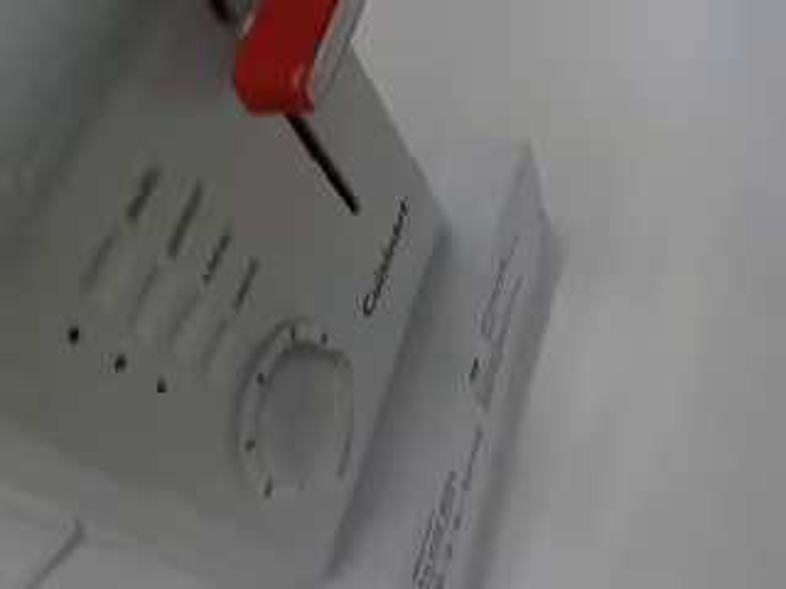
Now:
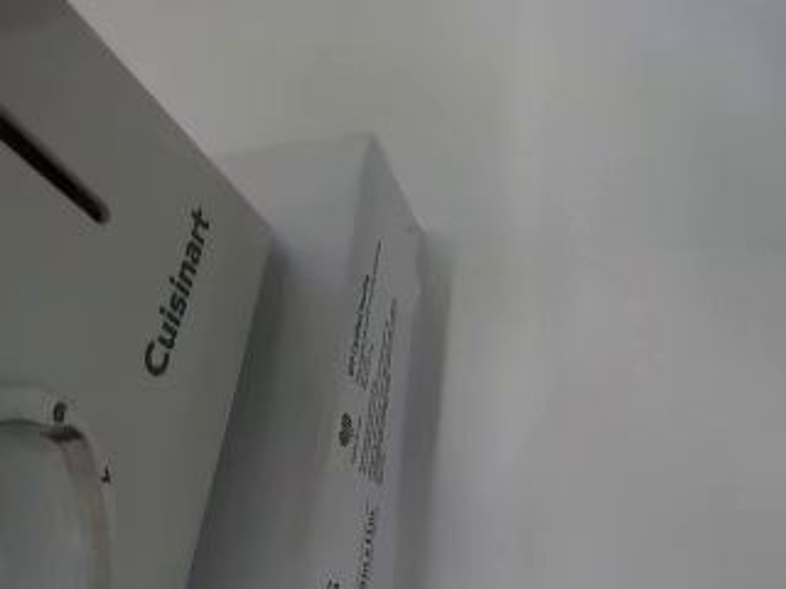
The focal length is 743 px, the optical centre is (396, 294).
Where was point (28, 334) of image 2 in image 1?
[314, 286]
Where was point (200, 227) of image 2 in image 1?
[403, 212]
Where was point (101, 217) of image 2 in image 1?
[355, 210]
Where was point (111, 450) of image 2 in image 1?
[341, 361]
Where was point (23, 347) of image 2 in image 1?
[311, 294]
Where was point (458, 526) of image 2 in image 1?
[535, 450]
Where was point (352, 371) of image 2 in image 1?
[483, 329]
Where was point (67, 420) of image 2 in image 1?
[327, 344]
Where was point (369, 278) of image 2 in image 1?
[505, 261]
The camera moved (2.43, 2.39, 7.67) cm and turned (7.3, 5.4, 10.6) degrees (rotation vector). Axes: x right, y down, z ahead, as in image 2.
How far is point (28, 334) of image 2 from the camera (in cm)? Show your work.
Same point in image 1: (314, 286)
Lens distortion: small
Without the rotation = (314, 286) rotated by (-7.3, -5.4, -10.6) degrees = (250, 403)
Shift in x = 250 − 28 = 222 px
Pixels from centre = 250 − 396 = -146 px
Depth = (focal length × move right − pixels from centre × move ahead) / shift = (743 × 2.43 − (-146) × 7.67) / 222 = (1805.49 − (-1119.82)) / 222 = 2925.31 / 222 = 13.2 cm
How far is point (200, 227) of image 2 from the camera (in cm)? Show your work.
Same point in image 1: (403, 212)
Lens distortion: small
Without the rotation = (403, 212) rotated by (-7.3, -5.4, -10.6) degrees = (327, 313)
Shift in x = 327 − 200 = 127 px
Pixels from centre = 327 − 396 = -69 px
Depth = (focal length × move right − pixels from centre × move ahead) / shift = (743 × 2.43 − (-69) × 7.67) / 127 = (1805.49 − (-529.23)) / 127 = 2334.72 / 127 = 18.4 cm
